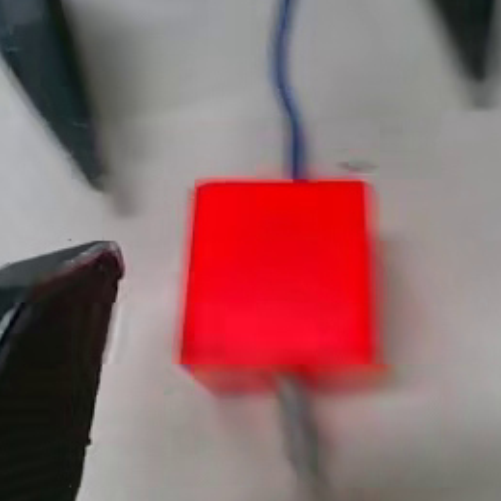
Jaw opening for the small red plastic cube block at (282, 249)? 28 millimeters
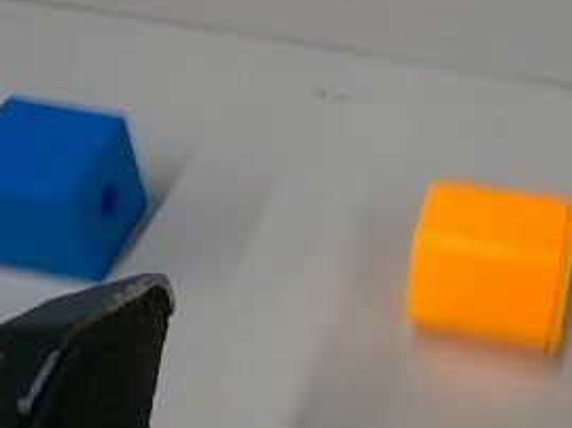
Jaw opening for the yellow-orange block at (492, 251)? 32 millimeters
